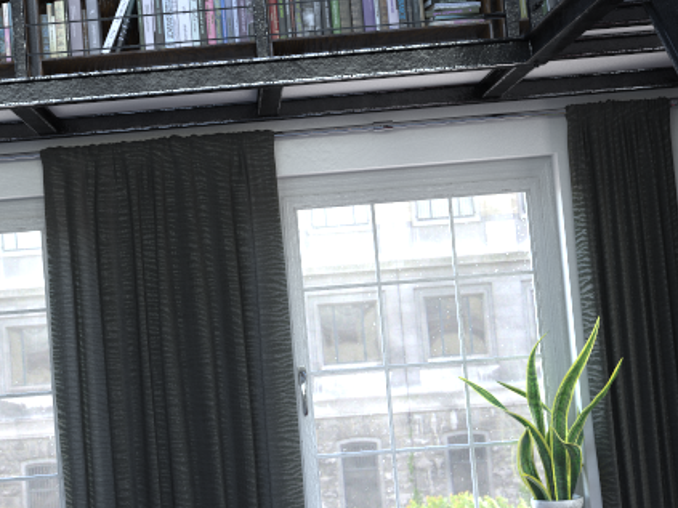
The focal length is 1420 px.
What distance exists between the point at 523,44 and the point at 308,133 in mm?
1105

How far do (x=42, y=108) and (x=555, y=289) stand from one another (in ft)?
7.26

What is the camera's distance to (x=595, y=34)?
4.89 metres

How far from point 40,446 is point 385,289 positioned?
1.56 metres

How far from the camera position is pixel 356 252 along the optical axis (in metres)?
5.91

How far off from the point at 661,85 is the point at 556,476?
1.60 meters

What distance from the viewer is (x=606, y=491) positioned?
572 centimetres

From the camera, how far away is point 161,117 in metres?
5.68

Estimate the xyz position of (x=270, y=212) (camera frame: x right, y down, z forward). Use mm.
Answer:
(-275, -166, 5651)

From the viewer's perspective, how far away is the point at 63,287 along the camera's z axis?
5.59m

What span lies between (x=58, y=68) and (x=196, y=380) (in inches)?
53.8

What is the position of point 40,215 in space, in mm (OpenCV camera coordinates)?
(-1236, -159, 5809)

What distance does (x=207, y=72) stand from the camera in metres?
4.82

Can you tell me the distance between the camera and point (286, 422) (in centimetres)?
562

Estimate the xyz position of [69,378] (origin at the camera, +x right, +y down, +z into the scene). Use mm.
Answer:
(-1068, 498, 5576)

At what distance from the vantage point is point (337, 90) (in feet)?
18.4

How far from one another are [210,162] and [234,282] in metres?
0.49

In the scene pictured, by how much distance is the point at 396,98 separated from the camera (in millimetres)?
5747
